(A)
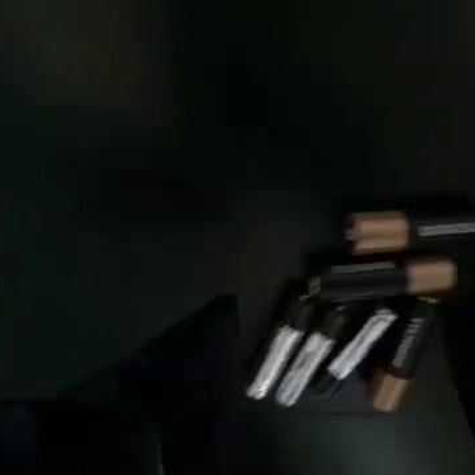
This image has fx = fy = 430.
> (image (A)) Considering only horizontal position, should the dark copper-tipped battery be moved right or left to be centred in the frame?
left
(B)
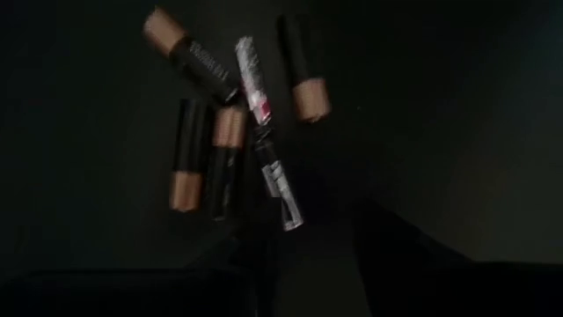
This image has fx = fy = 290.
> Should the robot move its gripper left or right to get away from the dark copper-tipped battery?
right
